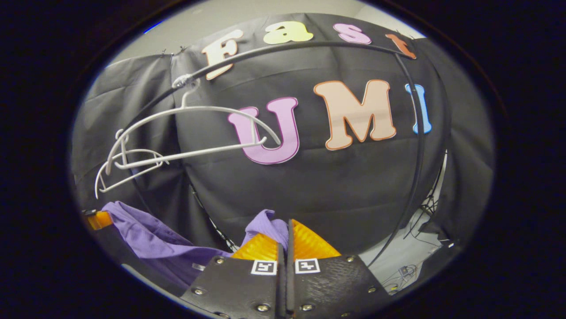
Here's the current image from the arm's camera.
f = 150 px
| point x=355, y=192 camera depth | 23.0 inches. |
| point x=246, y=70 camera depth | 18.8 inches. |
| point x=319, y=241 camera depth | 3.7 inches. |
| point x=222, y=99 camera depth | 21.0 inches. |
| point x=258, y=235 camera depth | 4.2 inches. |
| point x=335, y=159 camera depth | 21.9 inches. |
